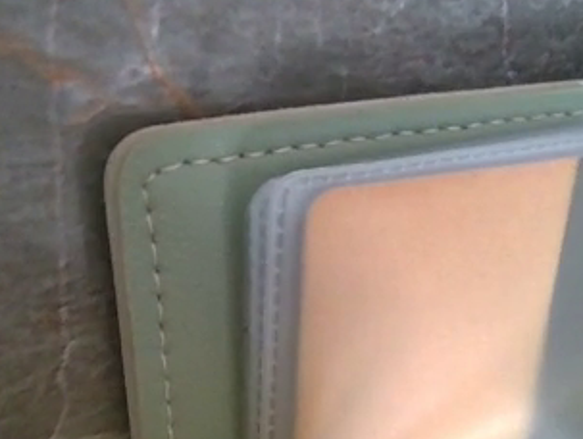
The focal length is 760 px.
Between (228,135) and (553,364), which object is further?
(553,364)

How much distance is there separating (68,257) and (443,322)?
0.044m

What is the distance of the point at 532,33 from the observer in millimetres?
99

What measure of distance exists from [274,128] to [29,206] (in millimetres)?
25

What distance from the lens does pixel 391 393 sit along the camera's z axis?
0.291 ft

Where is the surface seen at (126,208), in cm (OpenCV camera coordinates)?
(-1.5, -0.1, 7.1)

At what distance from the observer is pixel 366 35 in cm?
8.4

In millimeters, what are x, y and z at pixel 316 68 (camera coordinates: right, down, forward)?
(3, -16, 81)

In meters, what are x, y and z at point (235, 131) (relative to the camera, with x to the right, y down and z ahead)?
(-0.005, -0.008, 0.075)

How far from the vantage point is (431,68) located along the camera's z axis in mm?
91

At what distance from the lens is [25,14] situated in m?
0.063

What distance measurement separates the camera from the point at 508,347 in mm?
97

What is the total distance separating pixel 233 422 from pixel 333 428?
0.039ft

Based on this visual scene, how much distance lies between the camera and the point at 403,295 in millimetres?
85

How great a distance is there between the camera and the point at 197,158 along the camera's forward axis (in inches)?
2.88

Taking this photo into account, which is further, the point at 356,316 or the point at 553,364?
the point at 553,364

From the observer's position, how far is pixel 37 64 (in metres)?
0.065

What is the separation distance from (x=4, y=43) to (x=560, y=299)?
7.4 centimetres

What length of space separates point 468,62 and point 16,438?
0.218ft
